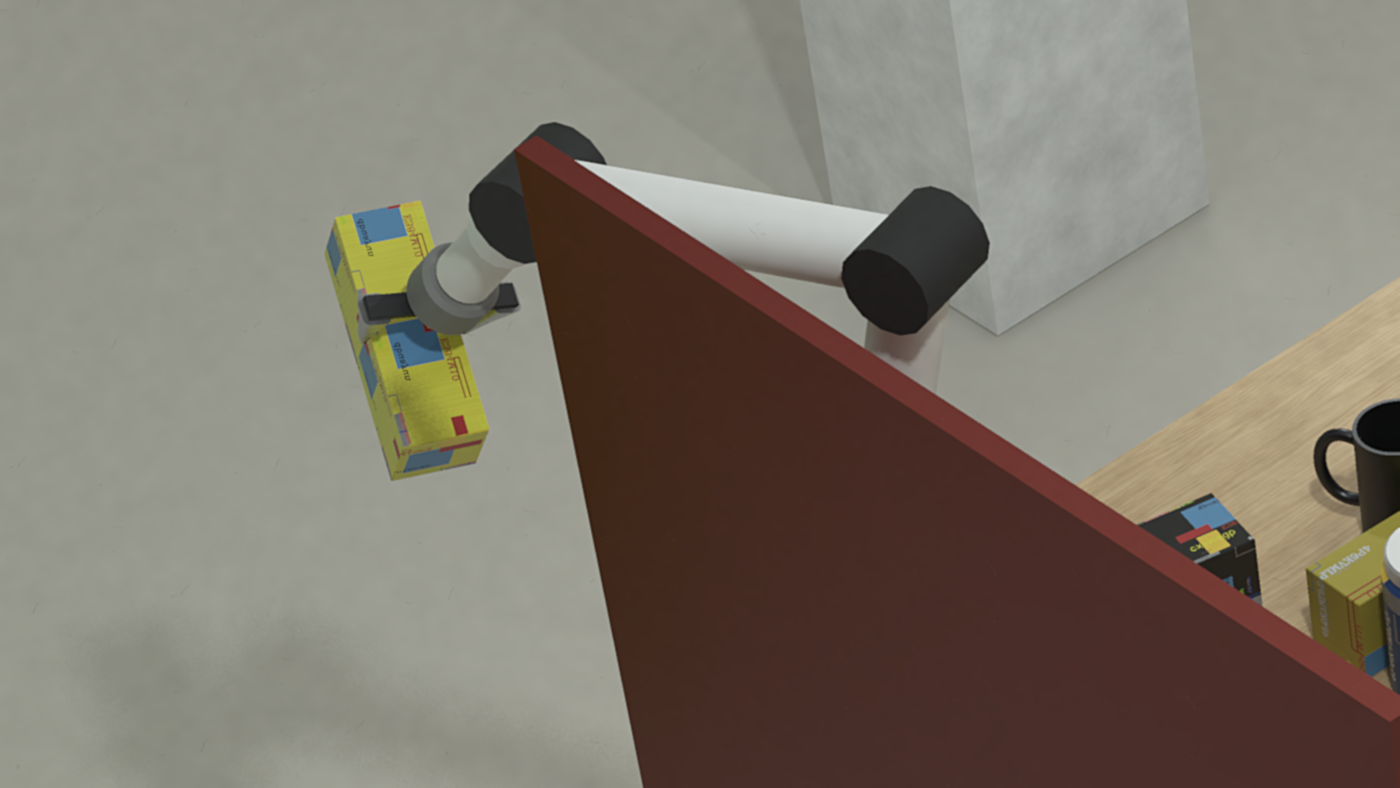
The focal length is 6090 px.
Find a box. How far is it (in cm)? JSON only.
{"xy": [405, 351], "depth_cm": 465.0}
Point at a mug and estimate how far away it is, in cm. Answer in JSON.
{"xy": [1370, 462], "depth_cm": 449.1}
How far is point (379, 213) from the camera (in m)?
4.691
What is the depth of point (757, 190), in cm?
644.6
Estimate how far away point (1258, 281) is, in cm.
620.0
